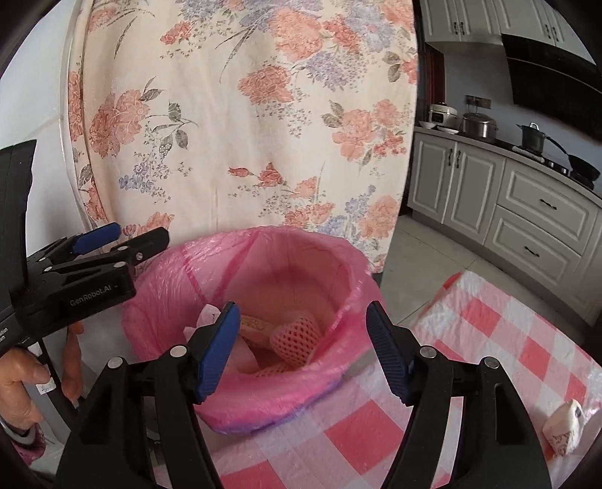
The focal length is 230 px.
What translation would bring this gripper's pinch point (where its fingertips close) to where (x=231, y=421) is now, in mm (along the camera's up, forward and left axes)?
(-96, 6, 56)

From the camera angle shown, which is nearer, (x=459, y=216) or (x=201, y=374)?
(x=201, y=374)

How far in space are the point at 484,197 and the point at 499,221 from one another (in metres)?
0.189

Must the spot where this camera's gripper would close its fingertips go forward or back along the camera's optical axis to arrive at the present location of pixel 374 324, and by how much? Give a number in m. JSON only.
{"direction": "back", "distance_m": 0.023}

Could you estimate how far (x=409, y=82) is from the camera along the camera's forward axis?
392mm

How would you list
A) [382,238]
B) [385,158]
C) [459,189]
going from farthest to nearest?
1. [459,189]
2. [382,238]
3. [385,158]

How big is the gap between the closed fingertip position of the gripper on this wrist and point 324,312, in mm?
184

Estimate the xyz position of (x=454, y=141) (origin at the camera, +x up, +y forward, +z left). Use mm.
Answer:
(739, 1224, -1049)

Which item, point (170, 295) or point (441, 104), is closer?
point (170, 295)

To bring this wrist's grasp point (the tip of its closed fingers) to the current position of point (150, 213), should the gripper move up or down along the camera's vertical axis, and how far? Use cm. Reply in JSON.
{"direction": "up", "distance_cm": 8.7}

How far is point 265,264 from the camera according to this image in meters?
0.331

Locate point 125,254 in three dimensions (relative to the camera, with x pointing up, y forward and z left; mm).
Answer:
(-3, 116, 112)

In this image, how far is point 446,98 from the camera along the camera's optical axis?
152.0 centimetres

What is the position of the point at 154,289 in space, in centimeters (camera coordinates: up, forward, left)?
(-4.7, 22.3, 17.0)

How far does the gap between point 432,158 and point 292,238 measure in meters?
1.640

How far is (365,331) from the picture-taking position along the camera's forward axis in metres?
0.153

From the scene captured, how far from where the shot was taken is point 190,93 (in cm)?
25.3

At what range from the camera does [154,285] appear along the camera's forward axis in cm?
22.6

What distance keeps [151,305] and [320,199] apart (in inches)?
13.22

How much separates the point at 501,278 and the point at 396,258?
794mm

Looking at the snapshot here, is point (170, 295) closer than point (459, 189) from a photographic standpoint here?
Yes

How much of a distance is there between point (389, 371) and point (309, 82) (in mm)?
401

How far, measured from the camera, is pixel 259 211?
40.0cm

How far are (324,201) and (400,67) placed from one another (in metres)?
0.374

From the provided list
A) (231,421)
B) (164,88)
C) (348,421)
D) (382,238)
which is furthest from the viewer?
(382,238)

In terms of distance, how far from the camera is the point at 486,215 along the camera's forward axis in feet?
3.889

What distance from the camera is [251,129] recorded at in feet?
1.062
